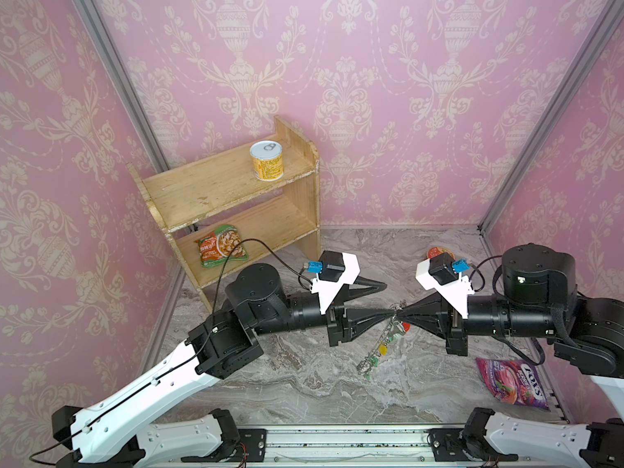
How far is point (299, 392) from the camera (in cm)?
83.3
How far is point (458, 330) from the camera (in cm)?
40.4
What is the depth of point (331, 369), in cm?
87.2
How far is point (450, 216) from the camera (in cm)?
124.1
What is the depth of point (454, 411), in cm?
79.7
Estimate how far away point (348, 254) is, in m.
0.400
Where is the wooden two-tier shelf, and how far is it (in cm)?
(225, 213), 68.9 cm
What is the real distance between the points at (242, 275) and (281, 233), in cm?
53.8
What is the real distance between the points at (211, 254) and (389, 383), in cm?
61.3
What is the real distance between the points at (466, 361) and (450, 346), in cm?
53.2
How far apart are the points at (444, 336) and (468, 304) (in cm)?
6.5
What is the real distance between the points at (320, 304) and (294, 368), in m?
0.506
